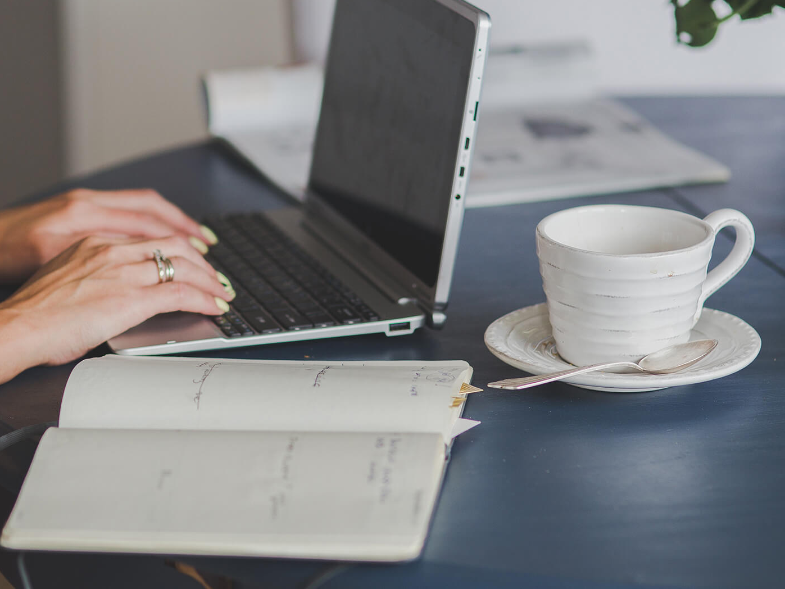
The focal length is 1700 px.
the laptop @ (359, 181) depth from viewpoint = 1.06 meters
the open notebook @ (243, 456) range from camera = 0.77 meters
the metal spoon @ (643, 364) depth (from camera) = 0.85 meters
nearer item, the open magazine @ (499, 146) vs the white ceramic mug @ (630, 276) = The white ceramic mug
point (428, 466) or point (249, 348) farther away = Point (249, 348)
